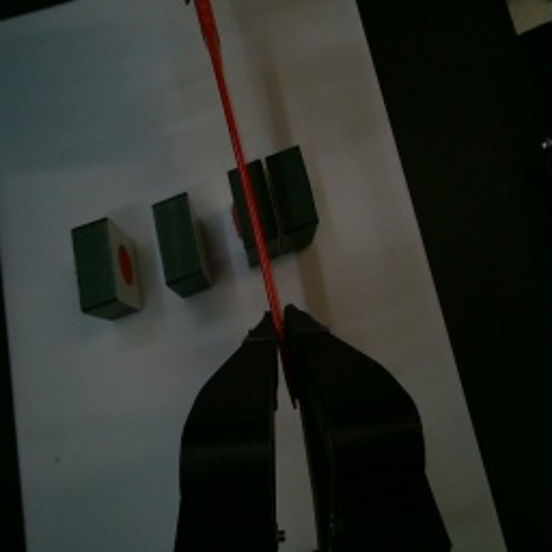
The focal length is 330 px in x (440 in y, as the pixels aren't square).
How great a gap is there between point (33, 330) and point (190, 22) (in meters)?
0.192

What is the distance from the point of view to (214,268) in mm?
212

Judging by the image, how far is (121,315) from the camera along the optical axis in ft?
0.681

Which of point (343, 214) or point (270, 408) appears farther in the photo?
point (343, 214)

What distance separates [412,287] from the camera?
0.671 feet

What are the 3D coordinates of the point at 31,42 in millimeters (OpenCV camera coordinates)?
(-182, -130, 243)

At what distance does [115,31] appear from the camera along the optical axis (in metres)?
0.240

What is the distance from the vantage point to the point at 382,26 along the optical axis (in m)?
0.235

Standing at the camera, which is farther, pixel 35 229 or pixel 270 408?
pixel 35 229

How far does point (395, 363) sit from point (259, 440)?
0.490 feet

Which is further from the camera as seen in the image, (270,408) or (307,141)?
(307,141)

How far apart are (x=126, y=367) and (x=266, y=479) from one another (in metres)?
0.162

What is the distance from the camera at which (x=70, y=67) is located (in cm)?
23.8

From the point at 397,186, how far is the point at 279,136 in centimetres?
8.2

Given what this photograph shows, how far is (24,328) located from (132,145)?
0.113m

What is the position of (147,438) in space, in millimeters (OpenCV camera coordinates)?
(-78, 72, 197)

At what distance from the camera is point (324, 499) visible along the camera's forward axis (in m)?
0.101

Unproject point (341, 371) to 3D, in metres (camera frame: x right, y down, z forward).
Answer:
(0.017, 0.019, 0.090)

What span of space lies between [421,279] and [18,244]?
0.867ft

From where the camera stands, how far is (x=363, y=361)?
0.094 meters

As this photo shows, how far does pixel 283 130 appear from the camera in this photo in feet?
0.733
